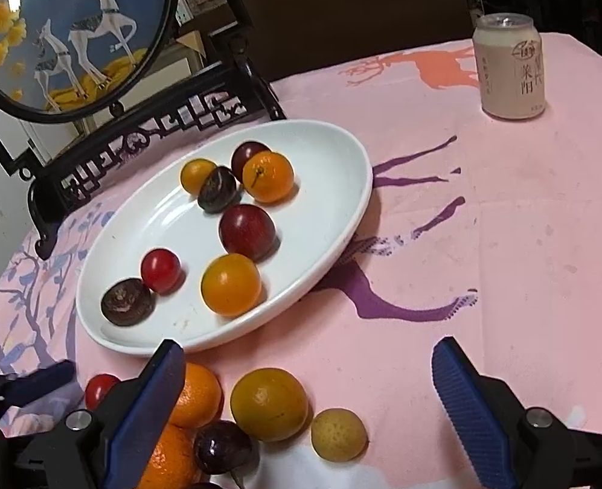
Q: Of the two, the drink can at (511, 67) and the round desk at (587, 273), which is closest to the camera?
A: round desk
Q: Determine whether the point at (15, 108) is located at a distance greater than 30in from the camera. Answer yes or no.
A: no
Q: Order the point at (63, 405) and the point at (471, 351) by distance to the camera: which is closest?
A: point at (471, 351)
